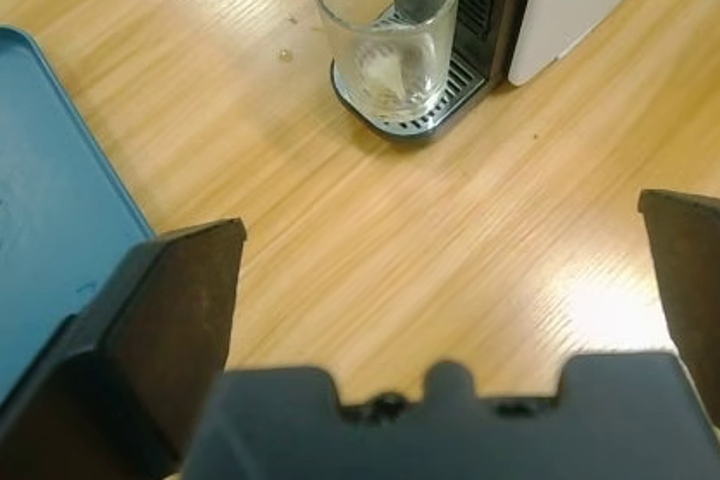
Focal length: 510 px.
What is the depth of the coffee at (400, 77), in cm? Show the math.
Real size ≈ 4.9 cm
Edges: (359, 80), (445, 74)
Size in the image = √((445 − 359)² + (80 − 74)²) = 86 px
Depth = focal length × real size / size in the image = 510 × 4.9 / 86 = 29.1 cm
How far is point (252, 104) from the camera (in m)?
0.341
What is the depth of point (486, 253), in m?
0.320
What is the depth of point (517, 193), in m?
0.332
